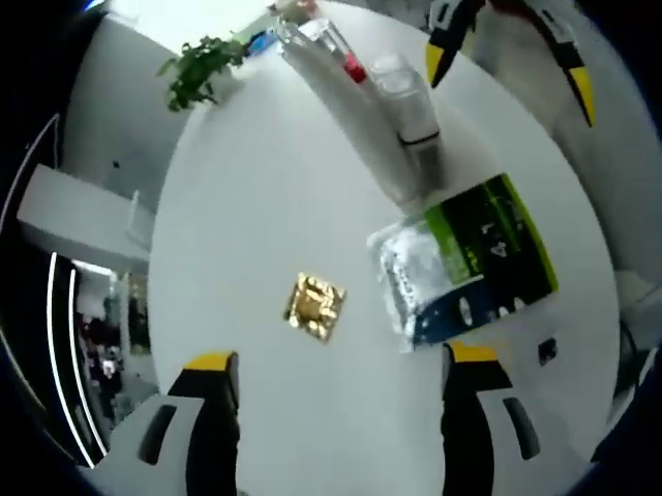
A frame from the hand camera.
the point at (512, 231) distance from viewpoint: 14.5 centimetres.
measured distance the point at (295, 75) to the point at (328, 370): 57.7 centimetres.
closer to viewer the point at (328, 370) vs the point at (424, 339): The point at (424, 339).
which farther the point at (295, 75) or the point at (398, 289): The point at (295, 75).
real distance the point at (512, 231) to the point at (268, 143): 39.5 centimetres.
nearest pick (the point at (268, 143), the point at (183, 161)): The point at (268, 143).
